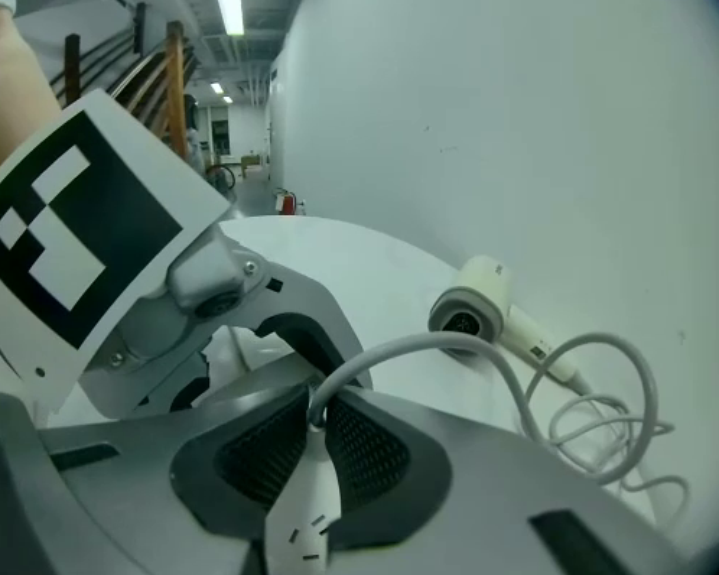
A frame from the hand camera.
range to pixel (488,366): 22 cm.
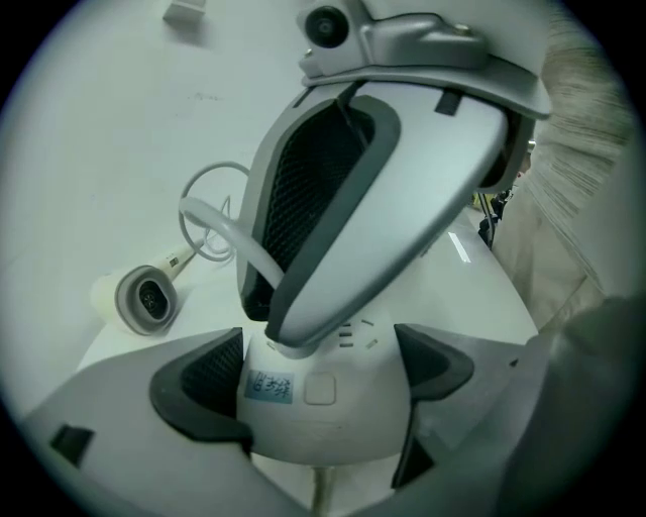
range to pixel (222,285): 17 cm.
